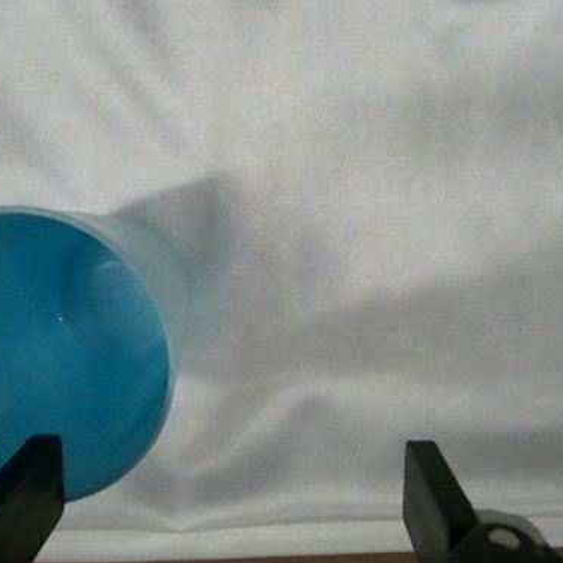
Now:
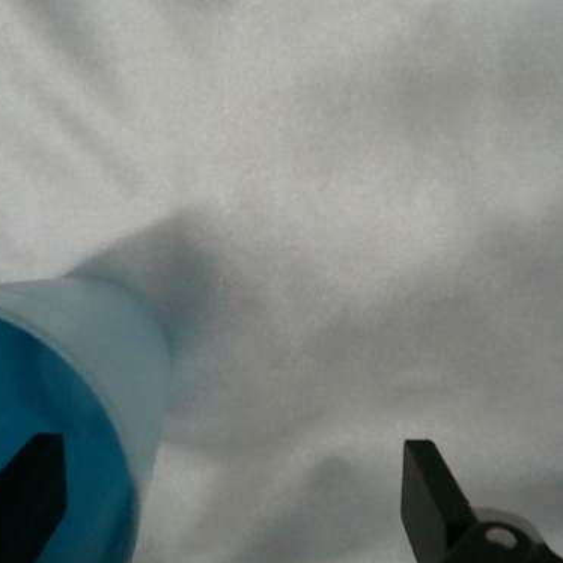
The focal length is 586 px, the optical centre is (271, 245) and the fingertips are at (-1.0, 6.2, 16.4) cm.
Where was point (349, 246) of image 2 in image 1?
[351, 221]
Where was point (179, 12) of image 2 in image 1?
[236, 6]
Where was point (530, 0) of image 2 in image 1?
[529, 35]
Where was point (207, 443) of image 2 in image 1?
[211, 372]
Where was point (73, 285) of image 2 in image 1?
[116, 224]
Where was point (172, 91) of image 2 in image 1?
[221, 71]
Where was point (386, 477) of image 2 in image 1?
[357, 420]
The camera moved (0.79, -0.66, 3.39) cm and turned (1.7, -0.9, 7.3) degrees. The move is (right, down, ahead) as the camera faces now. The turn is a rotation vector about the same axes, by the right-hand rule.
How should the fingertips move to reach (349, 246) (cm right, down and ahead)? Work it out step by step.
In image 1: (351, 221)
Lens distortion: small
With the camera's turn undone = (351, 221) rotated by (-1.7, 0.9, -7.3) degrees = (358, 228)
Disparity in y = 228 - 246 = -18 px
Pixels from centre = 228 - 245 = -17 px
Depth = (focal length · move down - pixels from centre · move ahead) / disparity = (586 · (-0.66) - (-17) · 3.39) / (-18) = (-386.76 - (-57.63)) / (-18) = -329.13 / (-18) = 18.3 cm
Right of the camera = (x - centre x) · depth / focal length = (349 - 271) · 18.3 / 586 = 2.4 cm
Down from the camera = (y - centre y) · depth / focal length = (246 - 245) · 18.3 / 586 = 0.0 cm
Offset = (right, down, depth) - fingertips = (2.4, 0.0, 18.3) - (-1.0, 6.2, 16.4) = (3.4, -6.2, 1.9) cm
Would closing now pinch that exact spot? no
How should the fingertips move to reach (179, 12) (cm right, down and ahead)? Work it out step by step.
In image 1: (236, 6)
Lens distortion: small
With the camera's turn undone = (236, 6) rotated by (-1.7, 0.9, -7.3) degrees = (217, 32)
Disparity in x = 217 - 179 = 38 px
Pixels from centre = 217 - 271 = -54 px
Depth = (focal length · move right - pixels from centre · move ahead) / disparity = (586 · 0.79 - (-54) · 3.39) / 38 = (462.94 - (-183.06)) / 38 = 646 / 38 = 17.0 cm
Right of the camera = (x - centre x) · depth / focal length = (179 - 271) · 17.0 / 586 = -2.7 cm
Down from the camera = (y - centre y) · depth / focal length = (12 - 245) · 17.0 / 586 = -6.8 cm
Offset = (right, down, depth) - fingertips = (-2.7, -6.8, 17.0) - (-1.0, 6.2, 16.4) = (-1.7, -13.0, 0.6) cm
Would closing now pinch that exact spot? no
